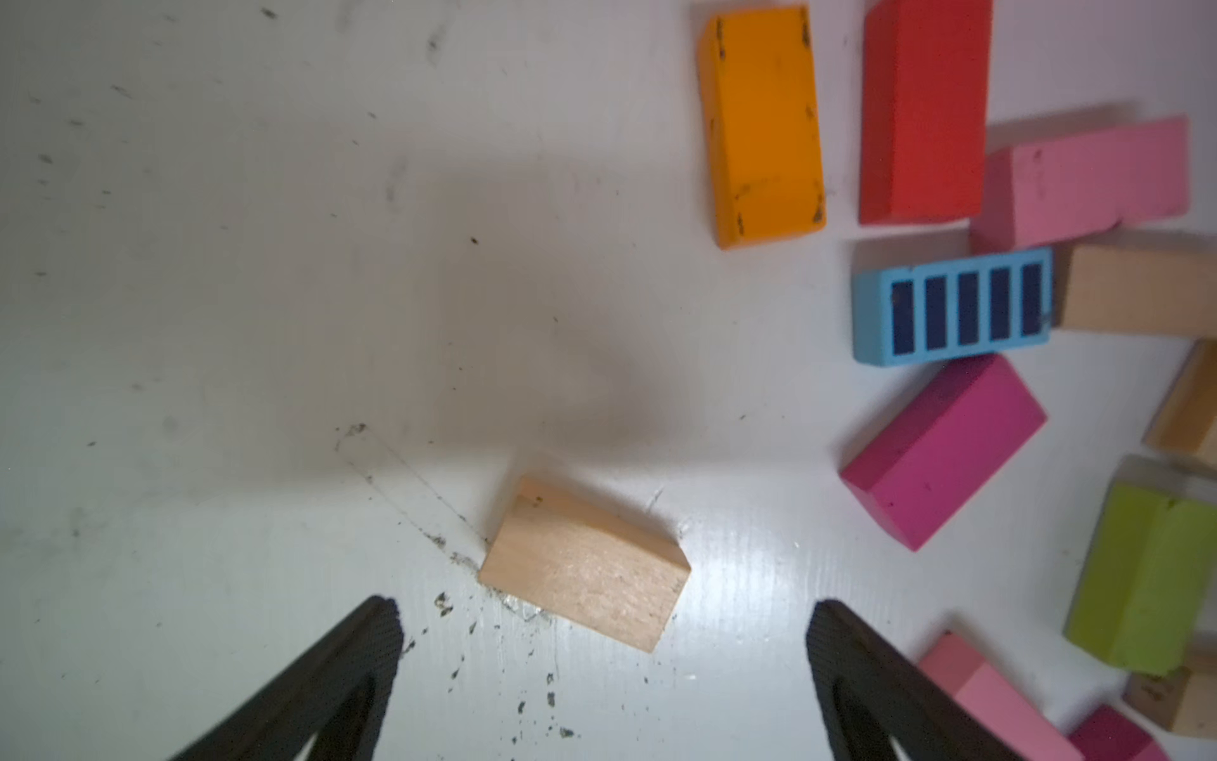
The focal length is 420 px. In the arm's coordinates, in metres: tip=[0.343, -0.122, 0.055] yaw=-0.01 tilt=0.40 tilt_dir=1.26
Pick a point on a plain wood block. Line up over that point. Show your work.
Plain wood block: at (584, 566)
Where the gripper would land: (594, 550)
Error right in the image ≈ -0.003 m
Error up in the image ≈ -0.005 m
Image right, in the arm's axes = (cos(yaw), sin(yaw)) = (cos(-0.01), sin(-0.01)) = (1.000, -0.010)
Image up, in the arm's axes = (-sin(yaw), cos(yaw)) = (0.010, 1.000)
Move = error right × image right + error up × image up = -0.003 × (1.000, -0.010) + (-0.005) × (0.010, 1.000) = (-0.003, -0.005) m
Target = tip + move = (0.343, -0.122) + (-0.003, -0.005) = (0.340, -0.127) m
Length of the move = √((-0.003)² + (-0.005)²) = 0.006 m
Lined up before the move (within 0.02 m)? 0.006 < 0.02, so yes
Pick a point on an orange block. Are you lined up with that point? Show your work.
Orange block: at (764, 125)
Where the gripper would land: (594, 550)
Error right in the image ≈ 0.047 m
Error up in the image ≈ 0.113 m
Image right, in the arm's axes = (cos(yaw), sin(yaw)) = (cos(-0.01), sin(-0.01)) = (1.000, -0.010)
Image up, in the arm's axes = (-sin(yaw), cos(yaw)) = (0.010, 1.000)
Move = error right × image right + error up × image up = 0.047 × (1.000, -0.010) + 0.113 × (0.010, 1.000) = (0.048, 0.113) m
Target = tip + move = (0.343, -0.122) + (0.048, 0.113) = (0.391, -0.009) m
Length of the move = √(0.048² + 0.113²) = 0.123 m
Lined up (within 0.02 m)? 0.123 ≥ 0.02, so no
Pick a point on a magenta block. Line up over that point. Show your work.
Magenta block: at (942, 454)
Where the gripper would land: (594, 550)
Error right in the image ≈ 0.110 m
Error up in the image ≈ 0.024 m
Image right, in the arm's axes = (cos(yaw), sin(yaw)) = (cos(-0.01), sin(-0.01)) = (1.000, -0.010)
Image up, in the arm's axes = (-sin(yaw), cos(yaw)) = (0.010, 1.000)
Move = error right × image right + error up × image up = 0.110 × (1.000, -0.010) + 0.024 × (0.010, 1.000) = (0.110, 0.023) m
Target = tip + move = (0.343, -0.122) + (0.110, 0.023) = (0.453, -0.099) m
Length of the move = √(0.110² + 0.023²) = 0.112 m
Lined up before the move (within 0.02 m)? 0.112 ≥ 0.02, so no
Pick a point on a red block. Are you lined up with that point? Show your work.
Red block: at (926, 108)
Where the gripper would land: (594, 550)
Error right in the image ≈ 0.096 m
Error up in the image ≈ 0.121 m
Image right, in the arm's axes = (cos(yaw), sin(yaw)) = (cos(-0.01), sin(-0.01)) = (1.000, -0.010)
Image up, in the arm's axes = (-sin(yaw), cos(yaw)) = (0.010, 1.000)
Move = error right × image right + error up × image up = 0.096 × (1.000, -0.010) + 0.121 × (0.010, 1.000) = (0.097, 0.120) m
Target = tip + move = (0.343, -0.122) + (0.097, 0.120) = (0.440, -0.002) m
Length of the move = √(0.097² + 0.120²) = 0.154 m
Lined up (within 0.02 m)? 0.154 ≥ 0.02, so no
